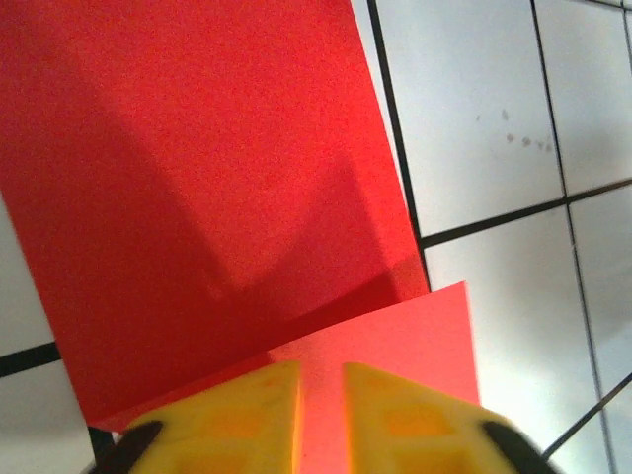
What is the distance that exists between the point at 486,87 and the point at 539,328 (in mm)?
103

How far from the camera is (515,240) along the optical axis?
15.9cm

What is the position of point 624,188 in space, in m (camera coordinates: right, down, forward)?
(0.172, -0.028, 0.214)

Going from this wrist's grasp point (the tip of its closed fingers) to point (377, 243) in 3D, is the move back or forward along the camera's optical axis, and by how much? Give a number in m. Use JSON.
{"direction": "forward", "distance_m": 0.027}

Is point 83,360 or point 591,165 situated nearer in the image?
point 83,360

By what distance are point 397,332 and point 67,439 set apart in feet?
0.294

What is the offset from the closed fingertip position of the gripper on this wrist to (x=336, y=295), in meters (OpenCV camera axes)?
(0.005, -0.018, 0.018)

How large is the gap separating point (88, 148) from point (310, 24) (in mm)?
71

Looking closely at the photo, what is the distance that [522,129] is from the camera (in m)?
0.167

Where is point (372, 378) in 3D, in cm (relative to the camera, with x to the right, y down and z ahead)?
(1.2, 2.9, 8.0)

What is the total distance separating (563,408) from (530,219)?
0.084 m

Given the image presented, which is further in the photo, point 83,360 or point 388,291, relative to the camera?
point 388,291

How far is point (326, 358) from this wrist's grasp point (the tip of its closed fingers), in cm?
1.5

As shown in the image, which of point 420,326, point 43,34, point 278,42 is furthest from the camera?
point 420,326

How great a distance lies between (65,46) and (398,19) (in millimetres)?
102

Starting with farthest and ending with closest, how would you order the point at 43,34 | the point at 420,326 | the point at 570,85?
the point at 570,85 > the point at 420,326 > the point at 43,34

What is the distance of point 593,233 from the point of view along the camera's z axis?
0.193 m

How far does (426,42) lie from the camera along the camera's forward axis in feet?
0.456

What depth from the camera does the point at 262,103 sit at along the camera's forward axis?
0.104m

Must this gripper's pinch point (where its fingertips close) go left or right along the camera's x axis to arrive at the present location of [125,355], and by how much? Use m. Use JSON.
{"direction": "left", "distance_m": 0.042}

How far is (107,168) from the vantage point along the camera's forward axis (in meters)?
0.084

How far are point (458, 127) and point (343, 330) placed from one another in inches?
3.46

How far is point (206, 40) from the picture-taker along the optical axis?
97 millimetres

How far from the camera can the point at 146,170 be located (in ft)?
0.290

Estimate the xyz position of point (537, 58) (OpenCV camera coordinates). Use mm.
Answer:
(102, -82, 177)

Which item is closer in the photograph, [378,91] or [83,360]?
[83,360]

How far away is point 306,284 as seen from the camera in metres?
0.107
